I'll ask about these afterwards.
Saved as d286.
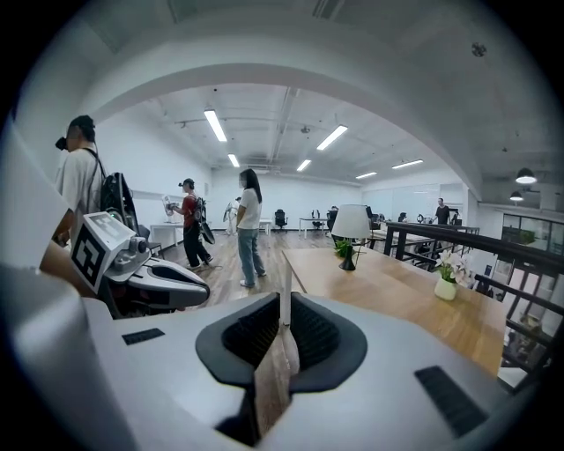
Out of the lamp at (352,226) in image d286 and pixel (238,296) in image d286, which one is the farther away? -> Pixel (238,296) in image d286
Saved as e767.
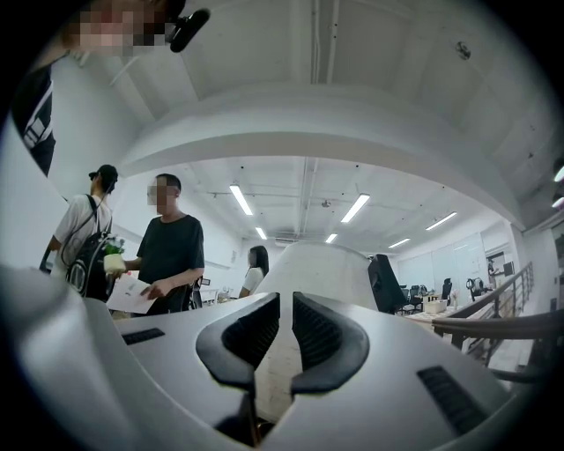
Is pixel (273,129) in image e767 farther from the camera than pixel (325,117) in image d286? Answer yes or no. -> No
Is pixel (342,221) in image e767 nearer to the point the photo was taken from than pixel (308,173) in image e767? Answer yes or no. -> No
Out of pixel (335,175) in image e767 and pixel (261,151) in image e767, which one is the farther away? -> Pixel (335,175) in image e767
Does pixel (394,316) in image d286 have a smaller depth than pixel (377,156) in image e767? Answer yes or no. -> Yes
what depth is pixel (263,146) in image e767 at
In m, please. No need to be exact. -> 1.0 m
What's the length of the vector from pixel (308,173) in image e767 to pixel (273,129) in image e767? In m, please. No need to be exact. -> 2.3 m
